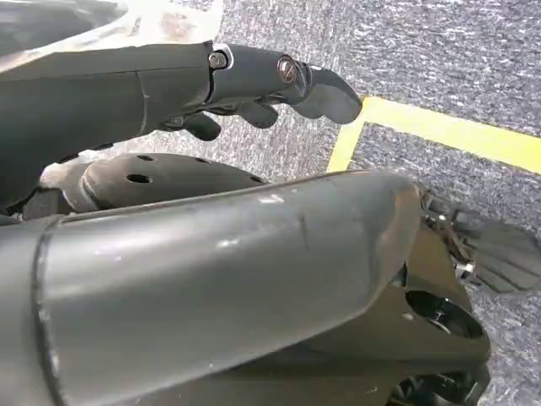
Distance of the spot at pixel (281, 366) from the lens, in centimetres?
15 centimetres

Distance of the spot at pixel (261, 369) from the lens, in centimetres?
14 centimetres

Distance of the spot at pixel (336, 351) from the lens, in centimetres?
16 centimetres

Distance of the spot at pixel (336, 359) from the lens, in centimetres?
16 centimetres

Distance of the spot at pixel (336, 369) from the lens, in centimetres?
16 centimetres

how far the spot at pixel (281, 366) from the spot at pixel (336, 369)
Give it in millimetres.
28 millimetres

